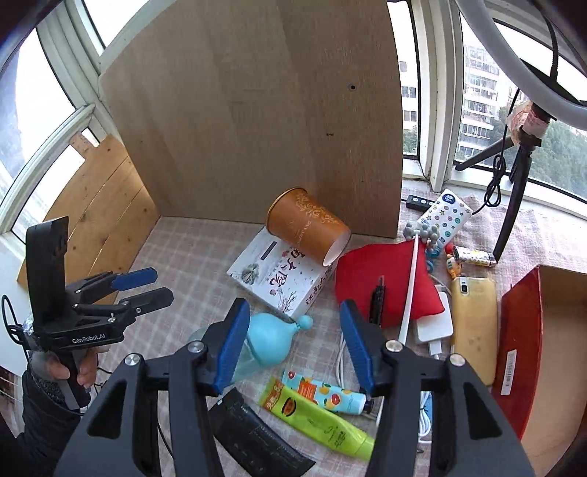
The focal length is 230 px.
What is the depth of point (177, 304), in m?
0.346
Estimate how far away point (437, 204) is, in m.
0.266
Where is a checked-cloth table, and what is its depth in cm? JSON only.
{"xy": [191, 242], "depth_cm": 42.1}
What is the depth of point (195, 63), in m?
0.205
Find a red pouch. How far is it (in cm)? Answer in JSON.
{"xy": [389, 279], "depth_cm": 22.4}
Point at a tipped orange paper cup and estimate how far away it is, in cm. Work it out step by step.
Pixel: (308, 228)
Edge pixels: (294, 247), (321, 206)
Size in the image = sqrt((321 - 294)**2 + (247 - 206)**2) = 49 px
Physical size ~ 5.6 cm
Distance from the camera = focal length * physical size / size in the image = 230 * 5.6 / 49 = 26.3 cm
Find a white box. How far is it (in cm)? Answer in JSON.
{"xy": [279, 279], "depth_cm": 27.8}
